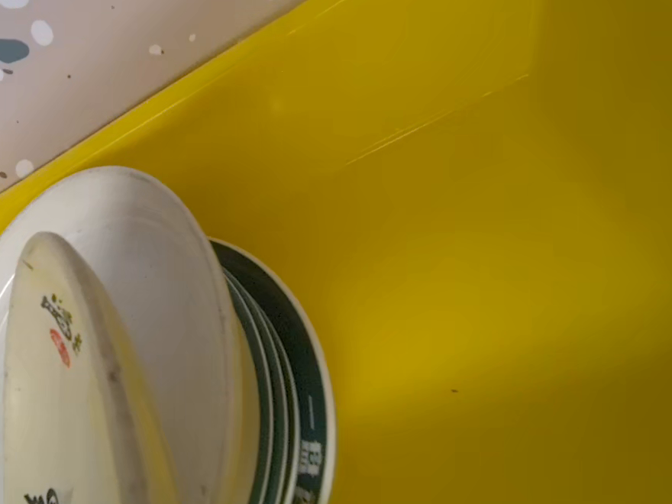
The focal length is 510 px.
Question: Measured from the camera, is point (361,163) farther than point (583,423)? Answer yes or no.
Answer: Yes

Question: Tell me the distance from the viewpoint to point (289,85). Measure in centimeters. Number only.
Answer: 24.0

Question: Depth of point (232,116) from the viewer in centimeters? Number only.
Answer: 24.1

